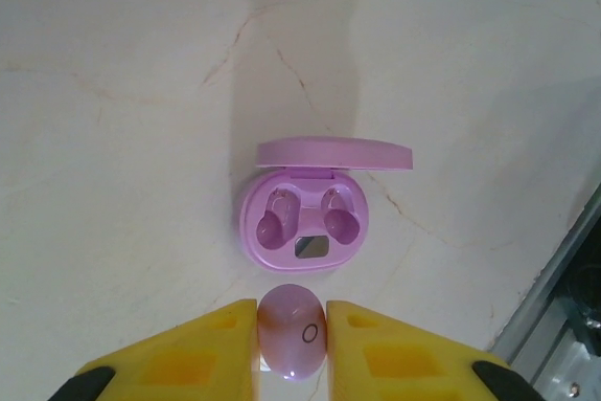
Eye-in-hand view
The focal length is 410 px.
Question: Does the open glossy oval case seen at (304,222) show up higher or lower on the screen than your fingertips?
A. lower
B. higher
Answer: B

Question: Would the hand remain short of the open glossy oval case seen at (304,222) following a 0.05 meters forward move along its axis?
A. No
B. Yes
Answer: B

